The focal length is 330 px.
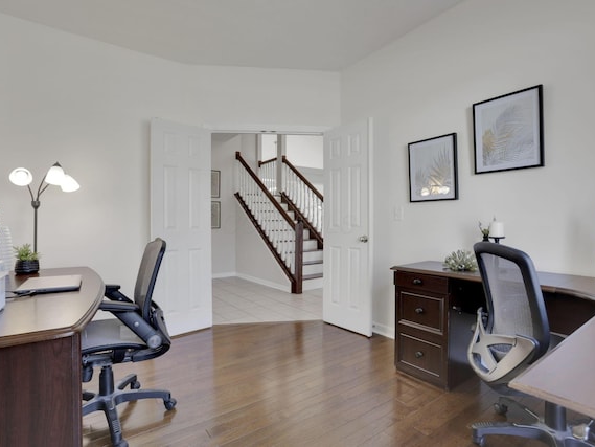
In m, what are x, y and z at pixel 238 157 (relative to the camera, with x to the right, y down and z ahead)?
(-1.21, -1.36, 6.70)

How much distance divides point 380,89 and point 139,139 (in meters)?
2.38

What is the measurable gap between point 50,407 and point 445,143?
9.28ft

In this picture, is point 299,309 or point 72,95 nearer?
point 72,95

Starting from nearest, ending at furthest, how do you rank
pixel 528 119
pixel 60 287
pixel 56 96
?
pixel 60 287 → pixel 528 119 → pixel 56 96

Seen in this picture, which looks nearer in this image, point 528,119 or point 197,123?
point 528,119

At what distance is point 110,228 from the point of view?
293cm

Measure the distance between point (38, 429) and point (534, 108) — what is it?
293cm

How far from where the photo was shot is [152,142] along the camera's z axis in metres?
2.98

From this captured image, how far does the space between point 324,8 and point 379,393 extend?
2.78m

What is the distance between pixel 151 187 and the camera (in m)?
2.99

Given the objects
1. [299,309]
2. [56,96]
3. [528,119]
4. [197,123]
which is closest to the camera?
[528,119]

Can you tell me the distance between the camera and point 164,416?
1820 millimetres

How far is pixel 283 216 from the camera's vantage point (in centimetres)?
543

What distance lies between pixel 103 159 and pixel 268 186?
4113 millimetres

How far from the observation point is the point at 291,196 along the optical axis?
658 centimetres

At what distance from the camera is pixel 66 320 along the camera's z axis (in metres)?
1.03

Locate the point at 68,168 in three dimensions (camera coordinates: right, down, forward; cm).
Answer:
(-196, -48, 275)

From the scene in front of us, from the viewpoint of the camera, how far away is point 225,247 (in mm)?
6462

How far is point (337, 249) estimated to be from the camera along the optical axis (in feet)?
11.2

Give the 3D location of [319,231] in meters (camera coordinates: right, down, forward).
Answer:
(0.40, 0.15, 6.04)

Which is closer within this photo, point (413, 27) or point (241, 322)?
point (413, 27)

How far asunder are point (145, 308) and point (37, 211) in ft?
5.51
